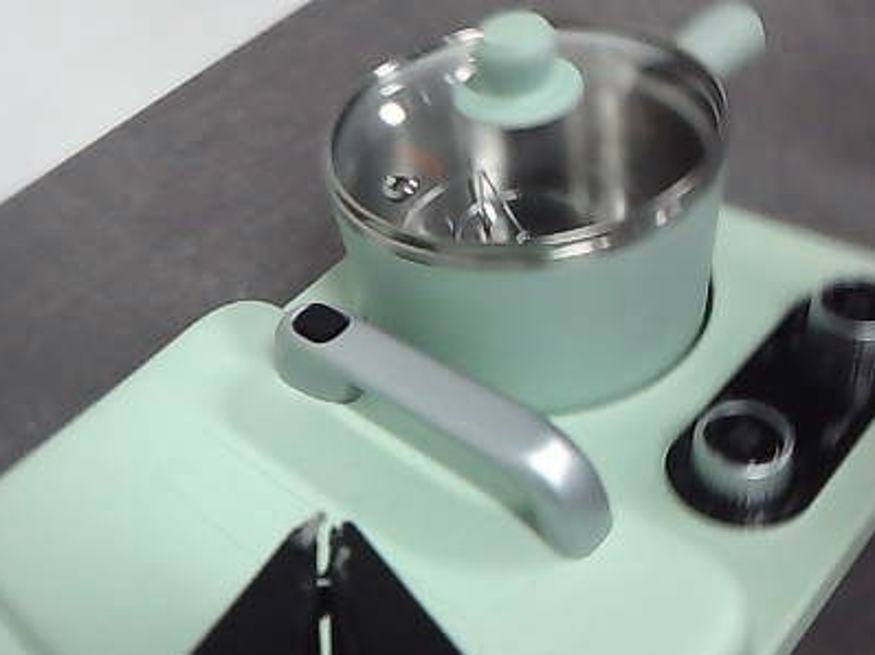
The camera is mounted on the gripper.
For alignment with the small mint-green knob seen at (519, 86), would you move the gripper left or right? Right.
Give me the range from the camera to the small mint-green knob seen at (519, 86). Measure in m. Around 0.374 metres.
